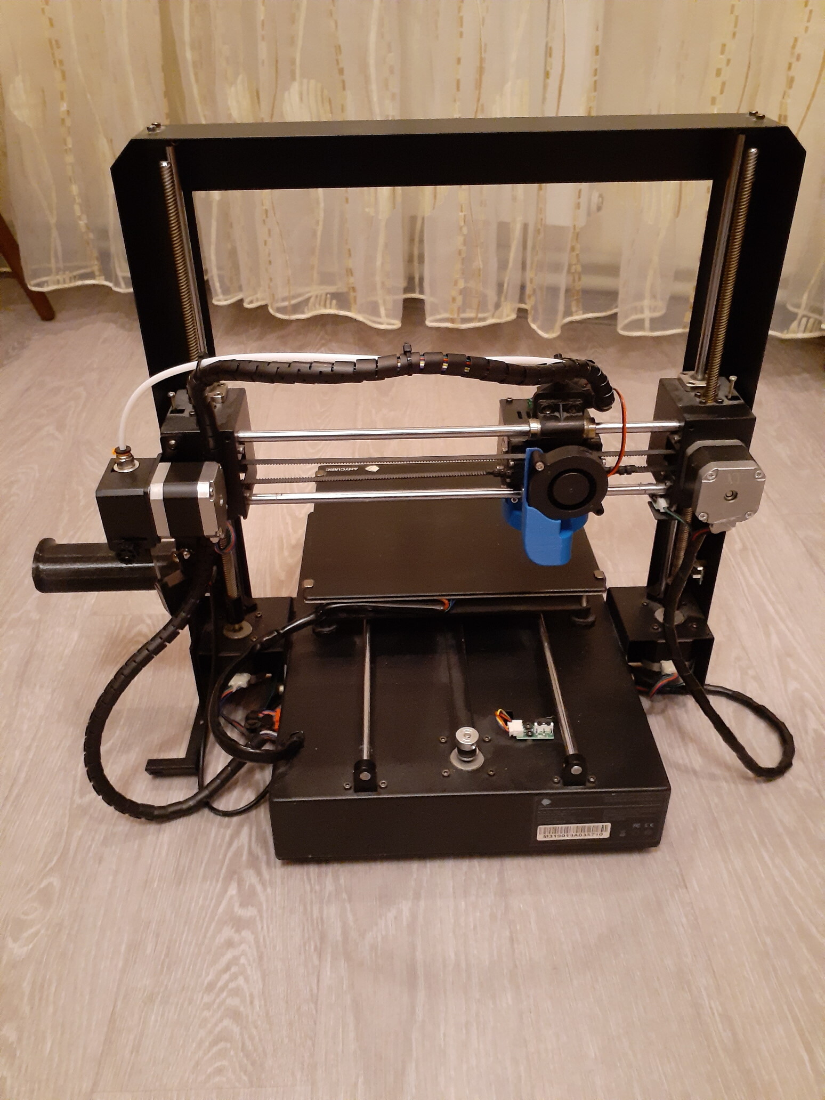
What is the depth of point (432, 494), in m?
0.60
